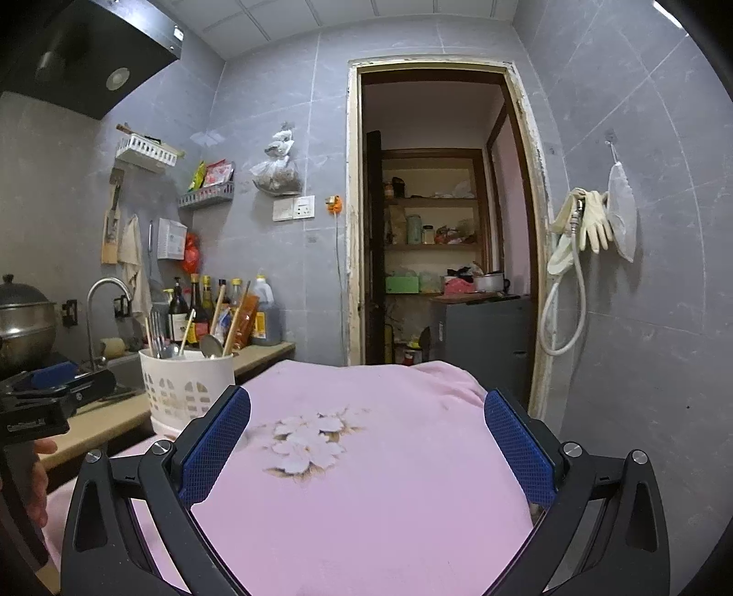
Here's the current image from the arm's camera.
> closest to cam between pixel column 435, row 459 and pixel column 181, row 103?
Pixel column 435, row 459 is nearer.
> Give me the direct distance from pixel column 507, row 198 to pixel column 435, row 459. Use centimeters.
Around 184.9 cm, point to point.
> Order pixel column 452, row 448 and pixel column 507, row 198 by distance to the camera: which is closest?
Pixel column 452, row 448 is closest.
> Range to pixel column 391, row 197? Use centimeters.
217.8 cm from the camera.
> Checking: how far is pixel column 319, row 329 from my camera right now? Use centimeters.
About 102.6 cm.
